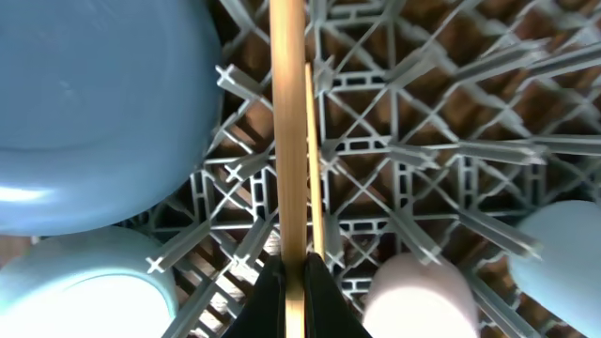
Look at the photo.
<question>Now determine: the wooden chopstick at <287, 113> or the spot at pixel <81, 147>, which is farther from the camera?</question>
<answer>spot at pixel <81, 147></answer>
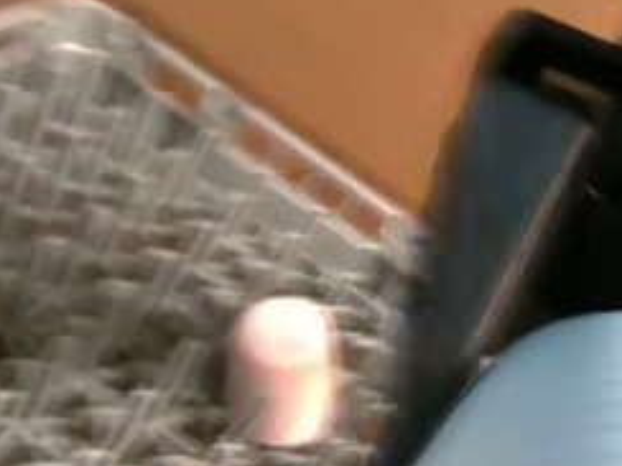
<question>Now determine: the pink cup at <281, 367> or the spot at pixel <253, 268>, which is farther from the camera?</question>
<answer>spot at pixel <253, 268></answer>
